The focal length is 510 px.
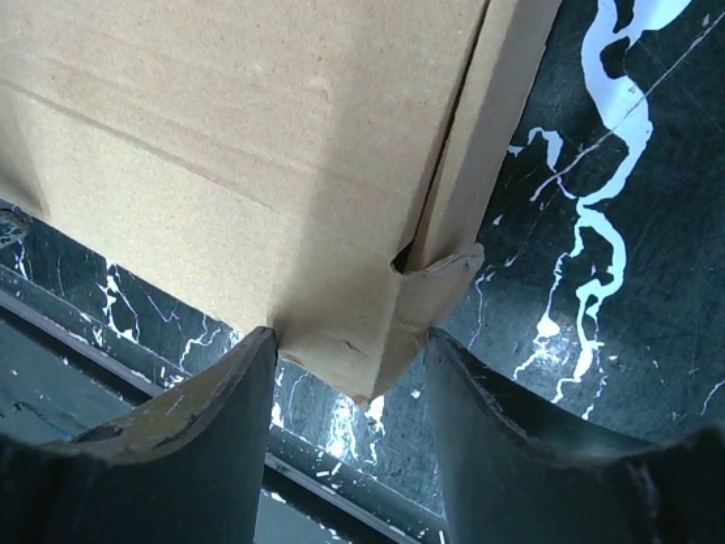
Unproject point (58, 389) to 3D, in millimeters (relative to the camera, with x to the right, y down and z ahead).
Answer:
(-201, 78, 332)

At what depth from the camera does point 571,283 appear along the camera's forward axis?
0.162 m

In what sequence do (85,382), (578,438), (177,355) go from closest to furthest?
(578,438) → (177,355) → (85,382)

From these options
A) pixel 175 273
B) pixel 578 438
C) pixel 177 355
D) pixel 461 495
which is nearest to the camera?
pixel 578 438

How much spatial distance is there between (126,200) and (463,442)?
0.397ft

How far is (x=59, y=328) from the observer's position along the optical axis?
339 millimetres

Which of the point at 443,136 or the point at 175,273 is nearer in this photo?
the point at 443,136

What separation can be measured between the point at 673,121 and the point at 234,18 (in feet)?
0.381

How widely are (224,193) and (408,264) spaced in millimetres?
53

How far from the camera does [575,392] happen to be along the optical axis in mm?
172

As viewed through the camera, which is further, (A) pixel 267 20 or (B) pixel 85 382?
(B) pixel 85 382

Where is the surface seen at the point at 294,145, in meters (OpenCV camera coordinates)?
(-0.016, -0.030, 0.120)

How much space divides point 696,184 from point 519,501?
0.375 feet

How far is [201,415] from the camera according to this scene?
0.084 m

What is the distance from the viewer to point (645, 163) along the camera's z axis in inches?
5.60

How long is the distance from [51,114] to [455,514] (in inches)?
6.32

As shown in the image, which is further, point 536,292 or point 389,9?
point 536,292

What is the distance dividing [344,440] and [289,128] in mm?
154

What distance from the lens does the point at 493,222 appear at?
167 mm

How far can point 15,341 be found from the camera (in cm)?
33.9

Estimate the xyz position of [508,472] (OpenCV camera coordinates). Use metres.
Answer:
(0.020, 0.027, 0.070)

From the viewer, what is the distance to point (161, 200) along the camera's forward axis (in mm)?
147

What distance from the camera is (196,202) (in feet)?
0.459
